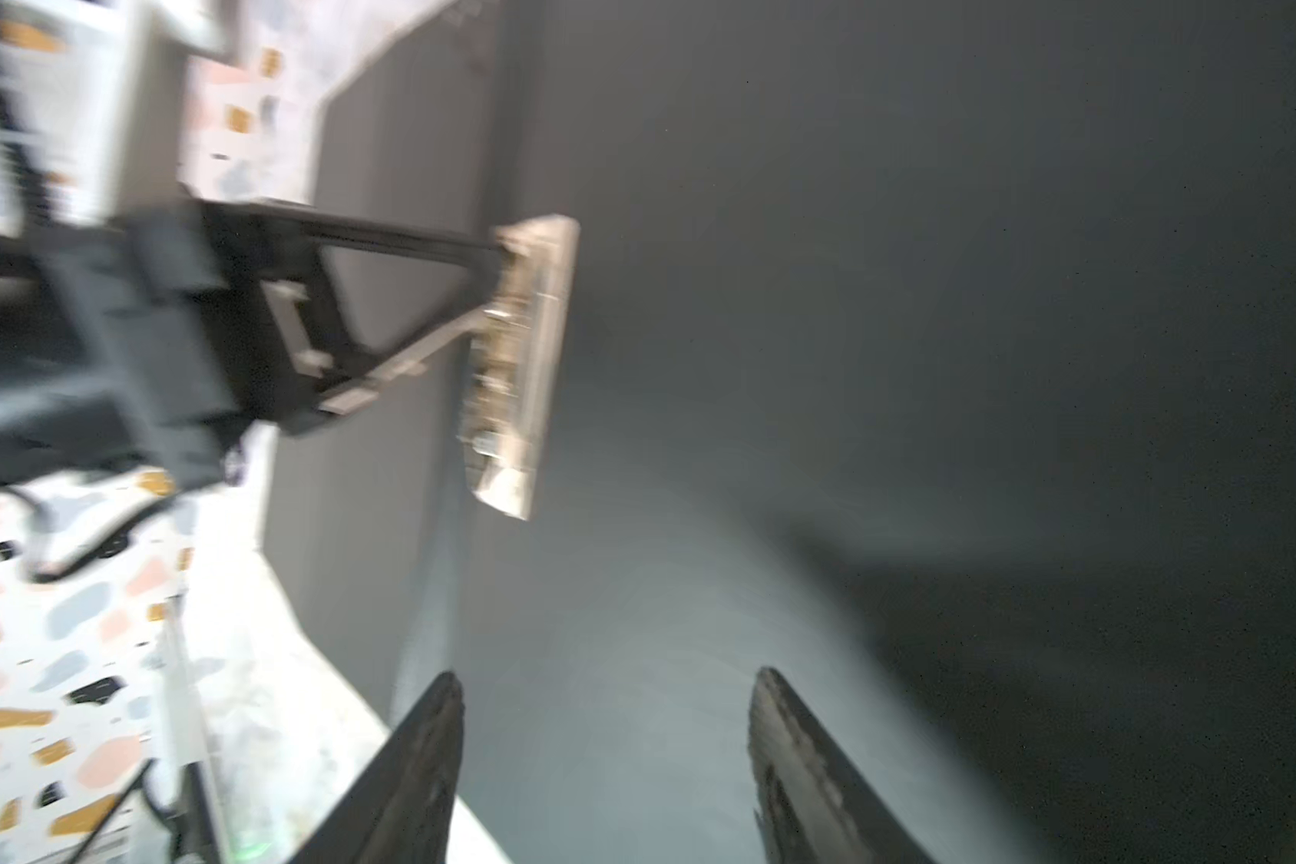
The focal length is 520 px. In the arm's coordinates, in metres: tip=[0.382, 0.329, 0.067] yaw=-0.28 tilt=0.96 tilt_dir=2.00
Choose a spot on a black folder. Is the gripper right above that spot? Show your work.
Black folder: pixel (918, 266)
Going straight down, the gripper lands at: (724, 650)
Offset right in the picture: about 0.051 m
Offset up in the picture: about 0.077 m
Picture right, in the arm's axes = (cos(yaw), sin(yaw)) = (cos(-0.28), sin(-0.28)) = (0.961, -0.276)
Picture up, in the arm's axes = (-sin(yaw), cos(yaw)) = (0.276, 0.961)
Move = offset right * picture right + offset up * picture up = 0.051 * (0.961, -0.276) + 0.077 * (0.276, 0.961) = (0.070, 0.060) m
Goal = tip + move = (0.382, 0.329) + (0.070, 0.060) = (0.452, 0.389) m
Length of the move = sqrt(0.070^2 + 0.060^2) = 0.092 m
Lined up (within 0.02 m)? 0.092 >= 0.02, so no
